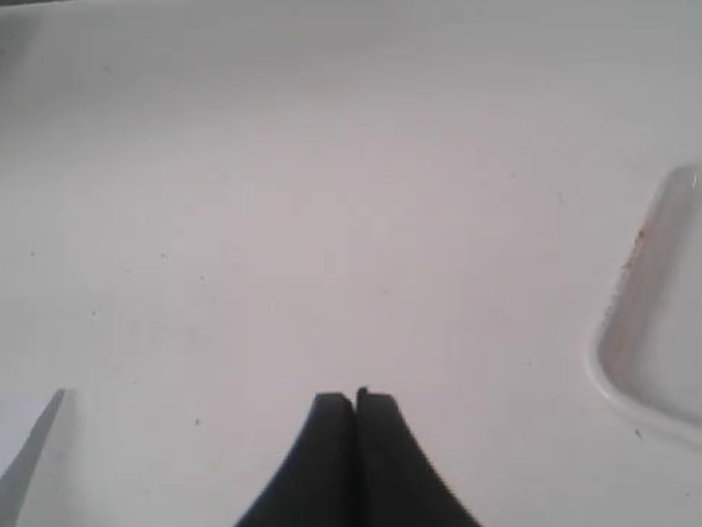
Question: Would you say the point at (550, 216) is behind the point at (399, 140), depth-wise, from the camera's view? Answer yes or no.
Answer: no

Question: Estimate the camera's range to the tray at (639, 375). [millimetres] Roughly is fine. Number only.
Answer: 306

Question: Farther one, the point at (209, 222) or the point at (685, 450)?
Answer: point at (209, 222)

Question: What's the range from the camera to the point at (548, 421) (millimetres)? Roughly is fine. Number only.
Answer: 291

Question: Camera distance of the point at (212, 129) (millimetres)? Roughly is fine. Number only.
Answer: 477

Question: Depth estimate for the point at (270, 123), please. [millimetres] Roughly is fine. Number only.
Answer: 479

